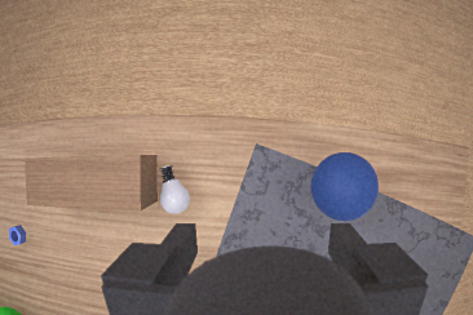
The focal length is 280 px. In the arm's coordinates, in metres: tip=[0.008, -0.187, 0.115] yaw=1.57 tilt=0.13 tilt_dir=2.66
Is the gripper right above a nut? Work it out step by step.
Nut: pixel (14, 235)
Going straight down, the gripper lands at: (255, 210)
Offset right in the picture ≈ -0.260 m
Offset up in the picture ≈ -0.030 m
Picture right, in the arm's axes = (cos(yaw), sin(yaw)) = (cos(1.57), sin(1.57)) = (0.001, 1.000)
Picture up, in the arm's axes = (-sin(yaw), cos(yaw)) = (-1.000, 0.001)
Move = offset right · picture right + offset up · picture up = -0.260 · (0.001, 1.000) + (-0.030) · (-1.000, 0.001) = (0.030, -0.260) m
New position = tip + move = (0.008, -0.187) + (0.030, -0.260) = (0.038, -0.447) m
Length of the move = √(0.030² + (-0.260)²) = 0.262 m
Lined up (within 0.02 m)? 0.262 ≥ 0.02, so no
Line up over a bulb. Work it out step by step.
Bulb: pixel (173, 193)
Going straight down, the gripper lands at: (255, 210)
Offset right in the picture ≈ -0.063 m
Offset up in the picture ≈ 0.018 m
Picture right, in the arm's axes = (cos(yaw), sin(yaw)) = (cos(1.57), sin(1.57)) = (0.001, 1.000)
Picture up, in the arm's axes = (-sin(yaw), cos(yaw)) = (-1.000, 0.001)
Move = offset right · picture right + offset up · picture up = -0.063 · (0.001, 1.000) + 0.018 · (-1.000, 0.001) = (-0.018, -0.063) m
New position = tip + move = (0.008, -0.187) + (-0.018, -0.063) = (-0.010, -0.250) m
Length of the move = √((-0.018)² + (-0.063)²) = 0.066 m
Lined up before the move (within 0.02 m)? 0.066 ≥ 0.02, so no
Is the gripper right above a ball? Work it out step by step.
Ball: pixel (344, 186)
Going straight down, the gripper lands at: (255, 210)
Offset right in the picture ≈ 0.057 m
Offset up in the picture ≈ 0.026 m
Picture right, in the arm's axes = (cos(yaw), sin(yaw)) = (cos(1.57), sin(1.57)) = (0.001, 1.000)
Picture up, in the arm's axes = (-sin(yaw), cos(yaw)) = (-1.000, 0.001)
Move = offset right · picture right + offset up · picture up = 0.057 · (0.001, 1.000) + 0.026 · (-1.000, 0.001) = (-0.026, 0.057) m
New position = tip + move = (0.008, -0.187) + (-0.026, 0.057) = (-0.018, -0.130) m
Length of the move = √((-0.026)² + 0.057²) = 0.063 m
Lined up (within 0.02 m)? 0.063 ≥ 0.02, so no
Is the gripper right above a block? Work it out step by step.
Block: pixel (93, 181)
Going straight down, the gripper lands at: (255, 210)
Offset right in the picture ≈ -0.121 m
Offset up in the picture ≈ 0.030 m
Picture right, in the arm's axes = (cos(yaw), sin(yaw)) = (cos(1.57), sin(1.57)) = (0.001, 1.000)
Picture up, in the arm's axes = (-sin(yaw), cos(yaw)) = (-1.000, 0.001)
Move = offset right · picture right + offset up · picture up = -0.121 · (0.001, 1.000) + 0.030 · (-1.000, 0.001) = (-0.030, -0.121) m
New position = tip + move = (0.008, -0.187) + (-0.030, -0.121) = (-0.022, -0.308) m
Length of the move = √((-0.030)² + (-0.121)²) = 0.125 m
Lined up (within 0.02 m)? 0.125 ≥ 0.02, so no
